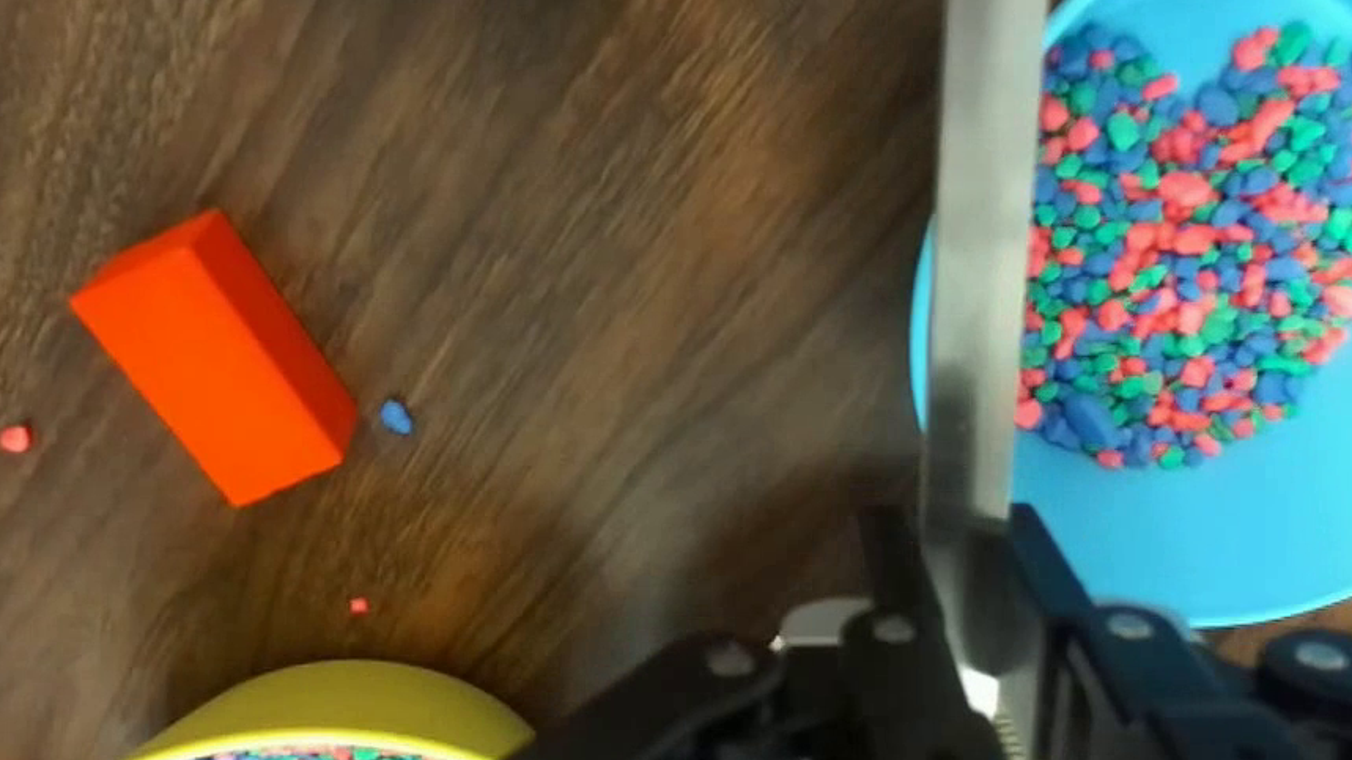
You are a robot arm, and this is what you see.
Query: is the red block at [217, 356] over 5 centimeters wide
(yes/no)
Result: no
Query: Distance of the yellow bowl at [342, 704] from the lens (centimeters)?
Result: 27.3 centimeters from the camera.
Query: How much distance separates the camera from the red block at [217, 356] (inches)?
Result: The camera is 9.9 inches from the red block at [217, 356].
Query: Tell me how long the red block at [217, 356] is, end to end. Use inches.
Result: Somewhere around 2.4 inches.
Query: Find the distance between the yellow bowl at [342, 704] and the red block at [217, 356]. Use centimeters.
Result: I get 8.6 centimeters.
